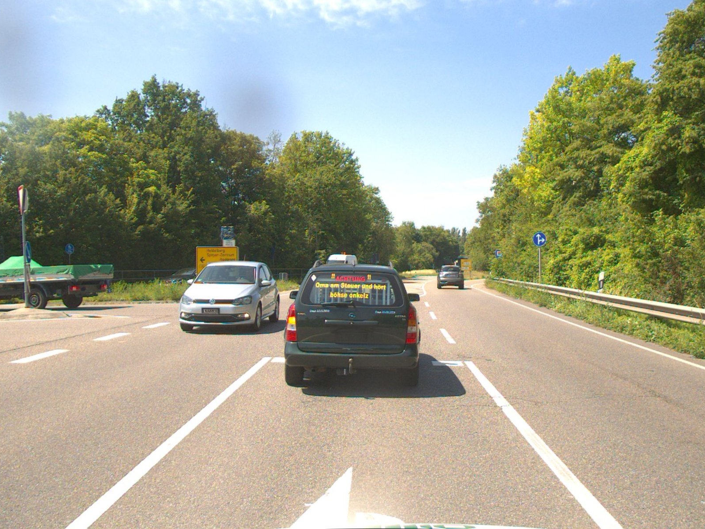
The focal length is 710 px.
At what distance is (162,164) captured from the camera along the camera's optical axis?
52.2 m

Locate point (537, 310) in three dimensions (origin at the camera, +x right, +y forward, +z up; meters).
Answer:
(6.09, 23.20, -1.45)

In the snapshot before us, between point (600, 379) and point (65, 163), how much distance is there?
1659 inches

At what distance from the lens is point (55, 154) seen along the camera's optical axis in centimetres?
4374

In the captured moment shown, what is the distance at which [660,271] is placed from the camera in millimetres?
19615

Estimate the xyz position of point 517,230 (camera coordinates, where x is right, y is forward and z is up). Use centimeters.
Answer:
(1216, 5190, 240)

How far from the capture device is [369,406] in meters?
7.59

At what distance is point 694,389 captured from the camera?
874 cm

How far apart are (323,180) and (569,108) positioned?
3754cm

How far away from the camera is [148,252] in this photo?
49.3 metres

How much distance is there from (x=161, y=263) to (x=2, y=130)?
1383 centimetres

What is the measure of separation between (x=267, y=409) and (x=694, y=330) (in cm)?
937

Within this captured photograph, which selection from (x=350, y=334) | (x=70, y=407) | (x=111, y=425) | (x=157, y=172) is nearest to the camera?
(x=111, y=425)

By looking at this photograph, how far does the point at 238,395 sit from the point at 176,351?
395cm

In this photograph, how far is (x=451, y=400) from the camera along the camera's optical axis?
7845 mm

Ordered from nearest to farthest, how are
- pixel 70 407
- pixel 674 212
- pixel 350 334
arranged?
pixel 70 407, pixel 350 334, pixel 674 212

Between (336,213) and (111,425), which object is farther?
(336,213)

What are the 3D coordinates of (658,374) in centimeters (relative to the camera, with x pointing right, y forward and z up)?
(431, 986, -148)

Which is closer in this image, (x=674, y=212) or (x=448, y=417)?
(x=448, y=417)

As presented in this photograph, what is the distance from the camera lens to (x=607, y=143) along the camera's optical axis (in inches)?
1537

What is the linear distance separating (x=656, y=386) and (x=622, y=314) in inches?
370

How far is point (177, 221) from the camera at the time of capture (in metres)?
50.7

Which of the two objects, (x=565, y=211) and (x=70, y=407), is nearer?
(x=70, y=407)
